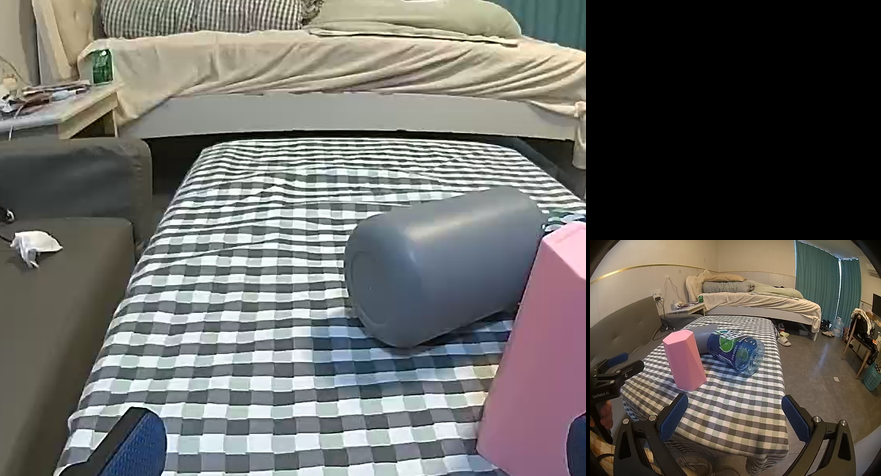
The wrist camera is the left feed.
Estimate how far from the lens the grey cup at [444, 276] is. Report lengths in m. About 0.218 metres from the camera.
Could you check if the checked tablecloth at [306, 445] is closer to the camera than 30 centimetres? Yes.
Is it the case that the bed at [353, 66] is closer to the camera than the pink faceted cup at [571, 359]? No.
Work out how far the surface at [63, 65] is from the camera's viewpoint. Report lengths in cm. I'd estimate 154.1 centimetres.
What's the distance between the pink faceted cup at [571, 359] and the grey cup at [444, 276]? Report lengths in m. About 0.085 metres, straight-line.
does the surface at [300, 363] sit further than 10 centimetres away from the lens Yes.
